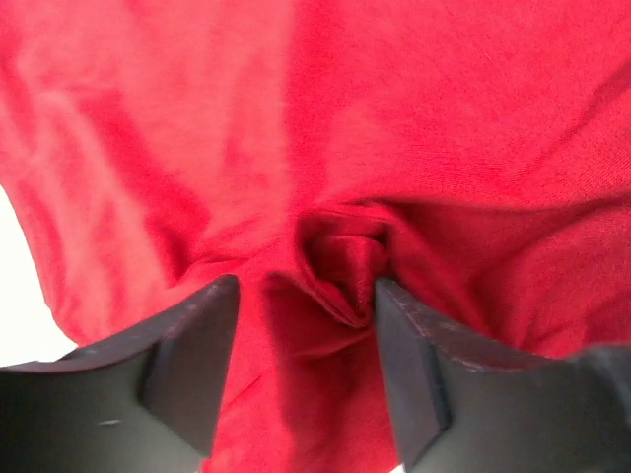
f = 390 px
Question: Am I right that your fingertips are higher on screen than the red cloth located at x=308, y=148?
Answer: no

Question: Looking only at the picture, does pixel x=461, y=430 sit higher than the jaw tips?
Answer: no

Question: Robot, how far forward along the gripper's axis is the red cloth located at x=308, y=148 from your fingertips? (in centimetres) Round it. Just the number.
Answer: 4

